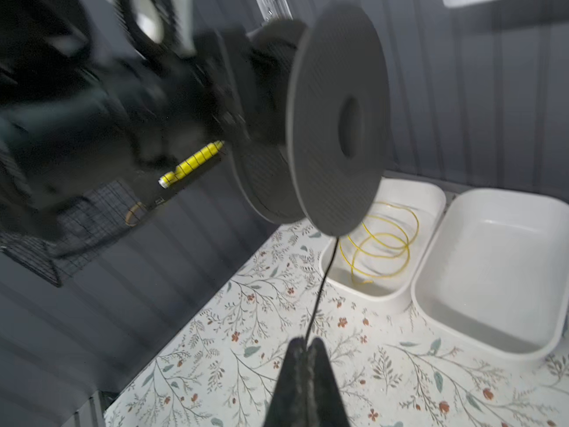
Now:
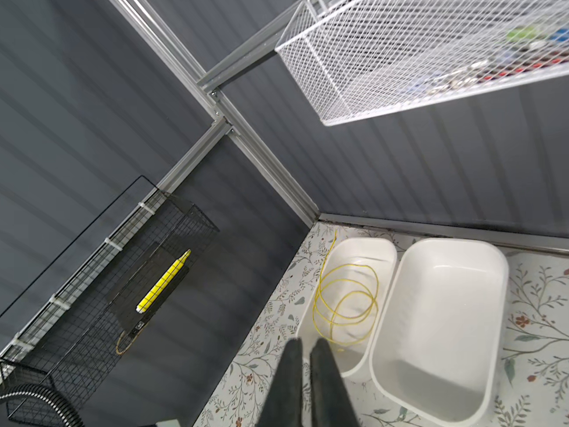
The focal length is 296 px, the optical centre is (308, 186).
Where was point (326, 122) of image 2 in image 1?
[452, 4]
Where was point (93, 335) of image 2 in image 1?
[93, 207]
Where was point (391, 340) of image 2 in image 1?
[431, 278]
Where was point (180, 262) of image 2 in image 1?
[213, 147]
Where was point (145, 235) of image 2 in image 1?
hidden
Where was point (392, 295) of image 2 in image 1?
[440, 234]
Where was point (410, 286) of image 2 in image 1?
[454, 233]
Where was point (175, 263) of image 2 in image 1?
[209, 147]
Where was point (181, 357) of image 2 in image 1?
[177, 262]
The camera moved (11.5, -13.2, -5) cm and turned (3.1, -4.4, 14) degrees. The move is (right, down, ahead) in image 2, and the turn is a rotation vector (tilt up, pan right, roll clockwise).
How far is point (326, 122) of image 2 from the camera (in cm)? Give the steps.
Match in image 1: (452, 4)
Lens distortion: small, but non-square pixels can throw off triangulation
Estimated depth ≈ 37.4 cm
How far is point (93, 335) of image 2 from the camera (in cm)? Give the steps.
Match in image 1: (93, 207)
Lens distortion: small, but non-square pixels can throw off triangulation
Estimated depth ≈ 58.4 cm
